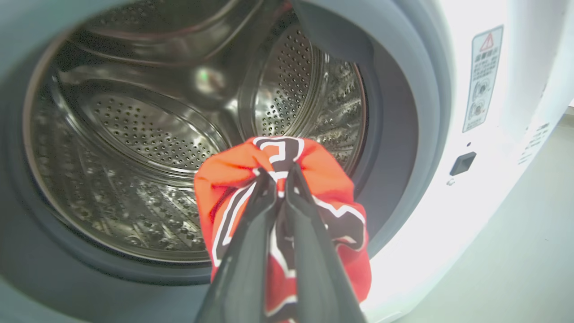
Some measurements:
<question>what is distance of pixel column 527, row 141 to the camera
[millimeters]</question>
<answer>184 millimeters</answer>
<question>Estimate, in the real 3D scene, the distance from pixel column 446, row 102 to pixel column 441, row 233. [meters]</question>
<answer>0.192 meters</answer>
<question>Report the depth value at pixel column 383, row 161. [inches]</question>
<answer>9.5 inches</answer>
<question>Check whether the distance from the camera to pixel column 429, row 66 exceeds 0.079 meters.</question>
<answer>yes</answer>
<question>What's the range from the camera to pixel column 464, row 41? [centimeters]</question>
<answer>12.2 centimeters</answer>
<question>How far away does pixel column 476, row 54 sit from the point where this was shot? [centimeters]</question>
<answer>13.0 centimeters</answer>
